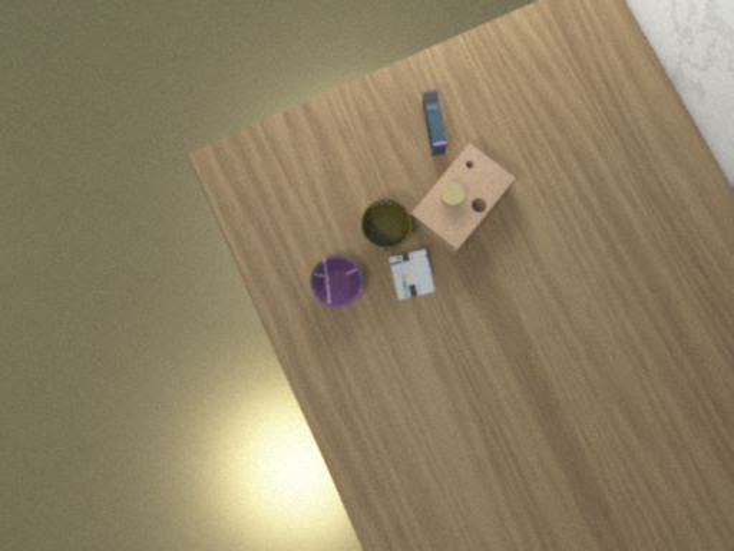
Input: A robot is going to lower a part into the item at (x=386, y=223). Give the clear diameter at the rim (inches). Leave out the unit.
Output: 2.8
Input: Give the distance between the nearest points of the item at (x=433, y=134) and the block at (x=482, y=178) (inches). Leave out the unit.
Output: 0.9
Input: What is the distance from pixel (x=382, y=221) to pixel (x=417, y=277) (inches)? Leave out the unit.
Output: 4.0
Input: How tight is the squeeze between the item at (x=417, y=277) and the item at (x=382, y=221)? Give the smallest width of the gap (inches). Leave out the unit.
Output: 0.4
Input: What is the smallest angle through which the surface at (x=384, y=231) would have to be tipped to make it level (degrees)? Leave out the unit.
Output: 0
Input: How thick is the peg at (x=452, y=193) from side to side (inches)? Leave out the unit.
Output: 1.4
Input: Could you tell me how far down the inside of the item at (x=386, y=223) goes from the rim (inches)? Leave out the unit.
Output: 1.9
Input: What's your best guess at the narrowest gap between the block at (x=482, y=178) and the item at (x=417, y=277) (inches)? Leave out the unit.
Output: 0.9
